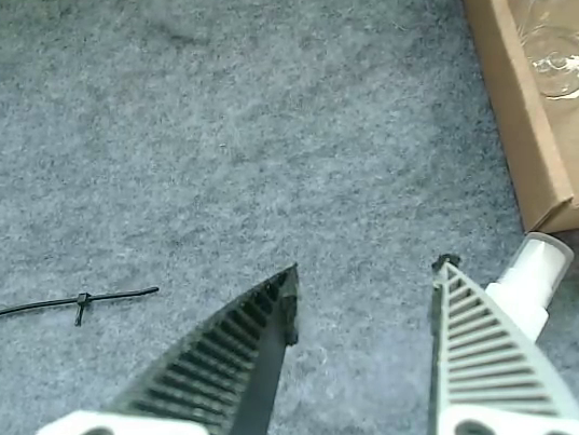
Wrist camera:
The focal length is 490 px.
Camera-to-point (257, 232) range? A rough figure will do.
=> approx. 209 mm
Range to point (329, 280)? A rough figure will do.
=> approx. 196 mm
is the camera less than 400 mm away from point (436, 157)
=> yep
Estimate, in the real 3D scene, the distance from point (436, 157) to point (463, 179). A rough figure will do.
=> approx. 15 mm
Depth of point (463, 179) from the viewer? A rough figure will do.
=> approx. 196 mm
